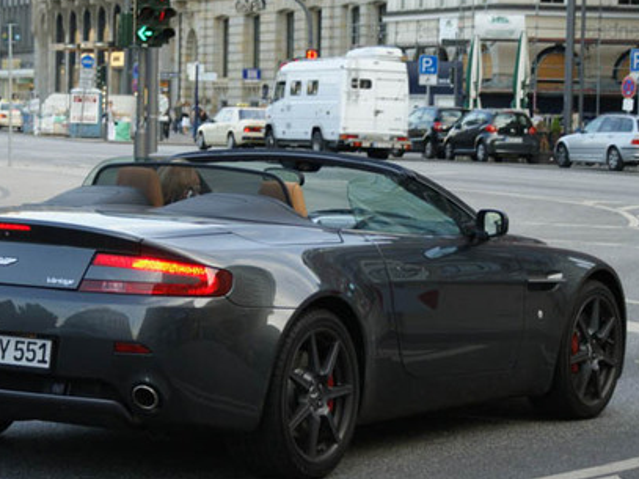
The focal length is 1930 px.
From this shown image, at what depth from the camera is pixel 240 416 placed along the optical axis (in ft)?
22.4

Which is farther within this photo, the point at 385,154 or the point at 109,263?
the point at 385,154

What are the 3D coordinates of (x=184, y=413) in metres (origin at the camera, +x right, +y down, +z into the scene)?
(-0.47, 0.61, 6.75)

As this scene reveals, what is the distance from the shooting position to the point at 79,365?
6.75 m

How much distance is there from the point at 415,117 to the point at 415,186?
171 feet

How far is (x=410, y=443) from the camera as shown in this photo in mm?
8116

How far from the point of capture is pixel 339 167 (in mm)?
8366

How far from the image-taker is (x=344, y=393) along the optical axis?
288 inches

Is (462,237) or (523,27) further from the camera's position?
(523,27)

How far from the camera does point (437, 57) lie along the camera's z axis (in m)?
70.7

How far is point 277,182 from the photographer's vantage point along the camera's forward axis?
796cm

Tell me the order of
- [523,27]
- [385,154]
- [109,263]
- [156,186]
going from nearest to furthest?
[109,263]
[156,186]
[385,154]
[523,27]

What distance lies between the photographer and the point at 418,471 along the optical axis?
24.3 ft

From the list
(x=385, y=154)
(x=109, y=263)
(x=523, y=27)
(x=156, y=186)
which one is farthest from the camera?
(x=523, y=27)

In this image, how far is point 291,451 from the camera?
6.98m

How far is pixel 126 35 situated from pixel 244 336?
1674 centimetres

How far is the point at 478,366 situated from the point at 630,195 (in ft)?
84.5

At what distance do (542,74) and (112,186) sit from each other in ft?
219

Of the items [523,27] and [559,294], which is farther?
[523,27]

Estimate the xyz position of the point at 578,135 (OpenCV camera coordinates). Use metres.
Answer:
(6.91, -2.76, 51.69)

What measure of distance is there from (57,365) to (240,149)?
7.23 ft

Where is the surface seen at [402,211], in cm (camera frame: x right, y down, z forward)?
(36, -12, 832)

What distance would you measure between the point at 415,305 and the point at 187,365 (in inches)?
53.6
